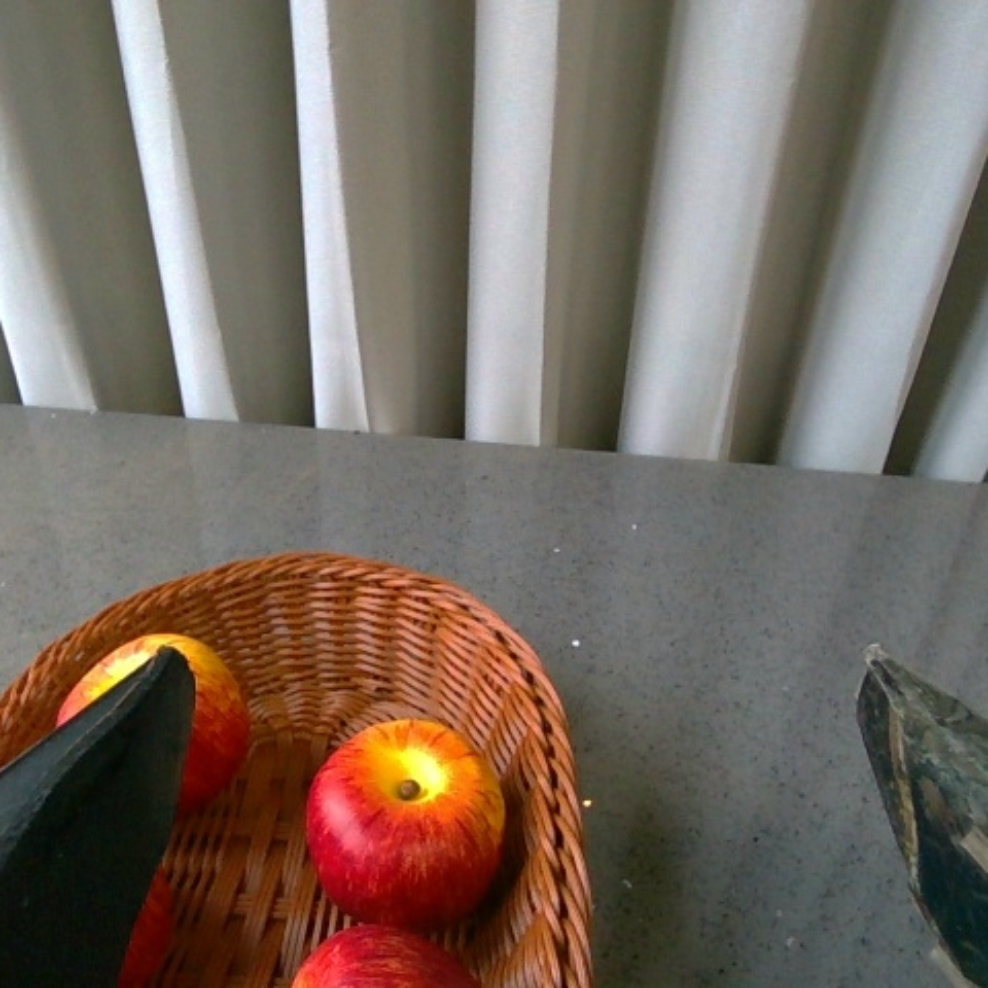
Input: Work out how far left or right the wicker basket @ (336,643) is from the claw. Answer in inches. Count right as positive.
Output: -2.5
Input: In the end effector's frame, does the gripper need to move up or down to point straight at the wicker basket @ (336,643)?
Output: down
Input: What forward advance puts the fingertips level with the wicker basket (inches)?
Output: 9.9
